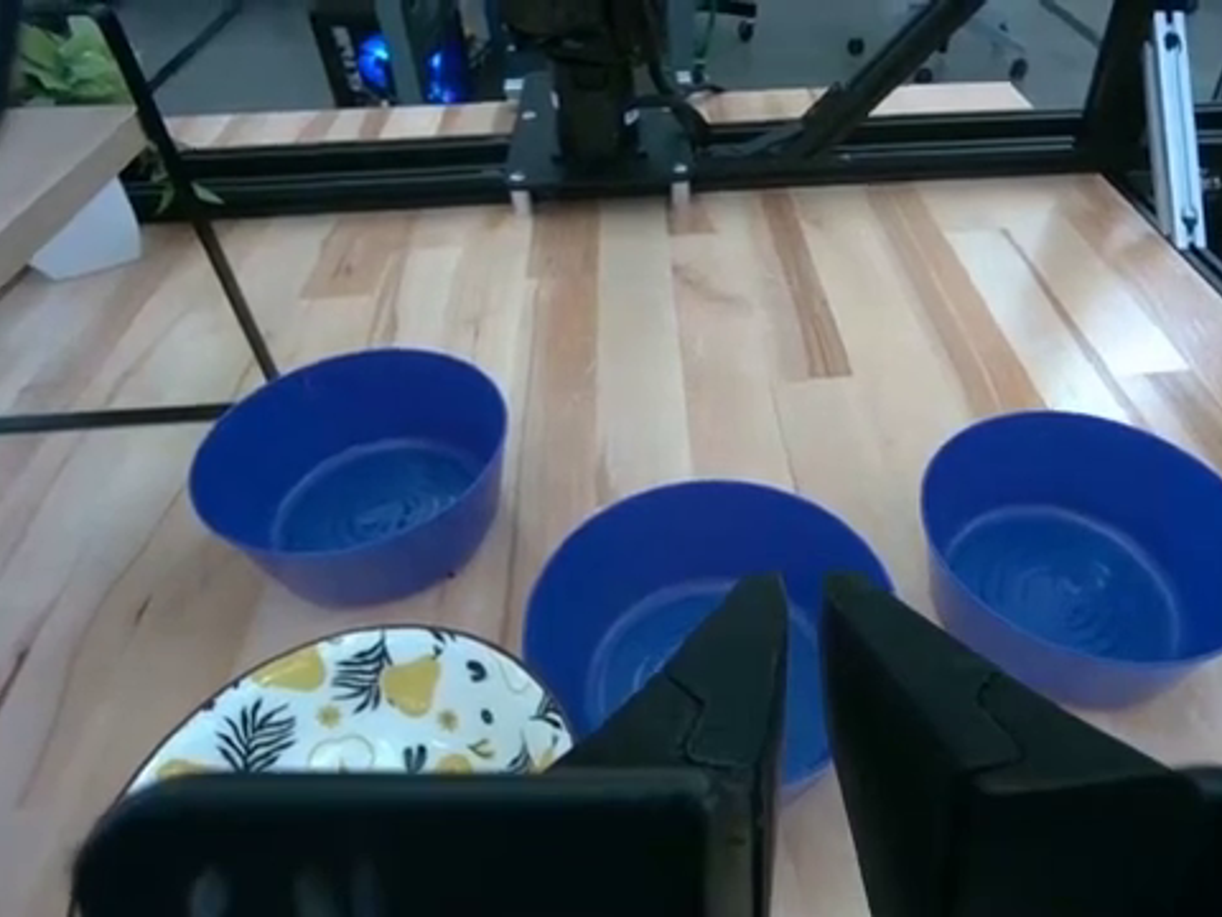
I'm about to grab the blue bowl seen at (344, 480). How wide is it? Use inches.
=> About 4.7 in.
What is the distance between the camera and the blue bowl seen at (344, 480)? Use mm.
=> About 385 mm.
